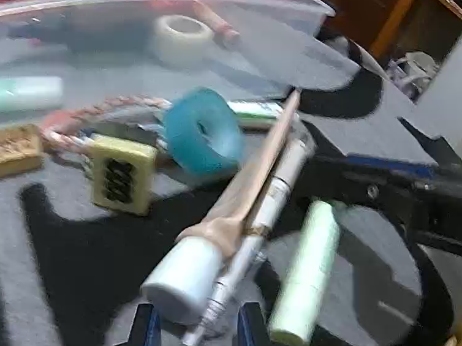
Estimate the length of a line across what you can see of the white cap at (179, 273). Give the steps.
True size ≈ 2.0 cm
Endpoints: (162, 259), (209, 297)
Apparent size = √((209 − 162)² + (297 − 259)²) = 60 px
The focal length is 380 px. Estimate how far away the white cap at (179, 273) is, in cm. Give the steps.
Depth = focal length × true size ÷ apparent size = 380 × 2.0 ÷ 60 = 12.7 cm
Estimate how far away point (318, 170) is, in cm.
16.4
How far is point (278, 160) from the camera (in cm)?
17.5
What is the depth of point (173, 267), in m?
0.12
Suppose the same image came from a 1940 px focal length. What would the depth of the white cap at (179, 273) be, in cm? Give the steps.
Depth = focal length × true size ÷ apparent size = 1940 × 2.0 ÷ 60 = 64.7 cm
